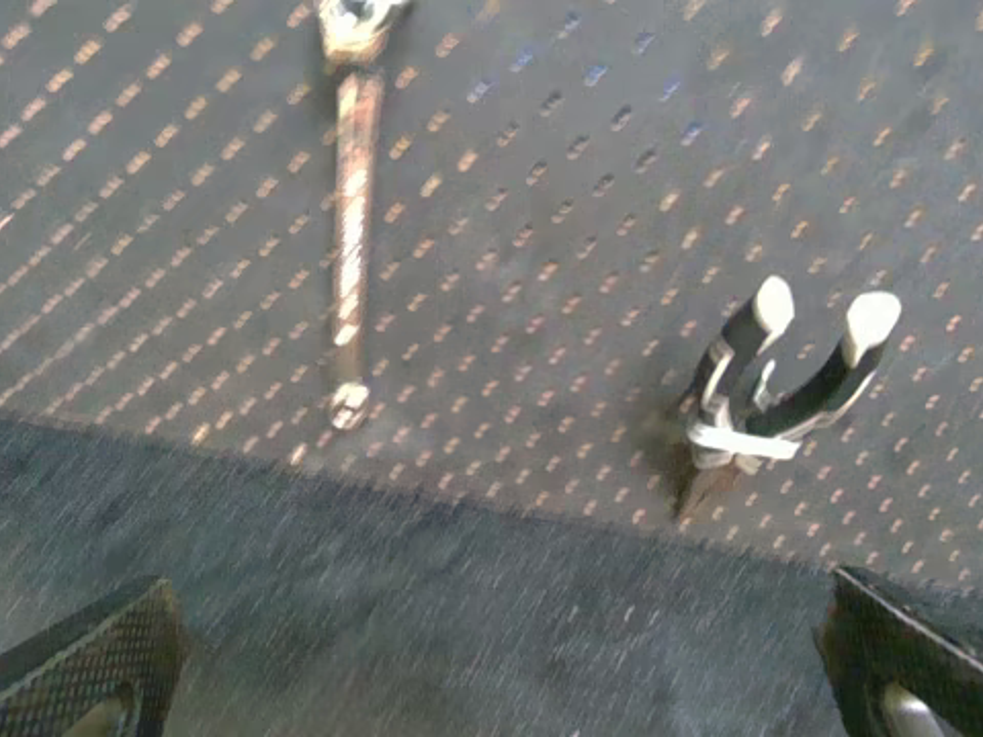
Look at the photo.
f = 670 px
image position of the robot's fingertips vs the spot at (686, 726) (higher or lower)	higher
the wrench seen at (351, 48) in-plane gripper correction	left: 2.2 inches, up: 2.8 inches
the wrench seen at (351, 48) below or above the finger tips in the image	above
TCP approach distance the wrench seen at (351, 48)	6.7 inches
